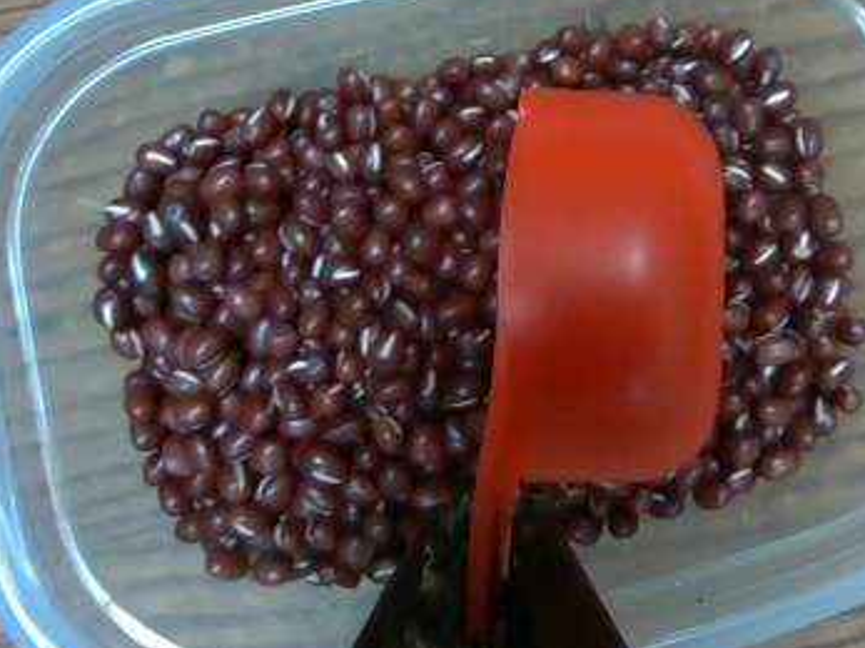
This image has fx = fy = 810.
[request] what in-plane offset gets the end effector aligned with the orange scoop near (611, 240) in the wrist cam view
(Unit: millimeters) Reply in plain English.
[reply] It needs 12 millimetres to the right and 32 millimetres up.
[request] Teleop check — nudging the hand 30 millimetres forward, would it still be short of the orange scoop?
[reply] No
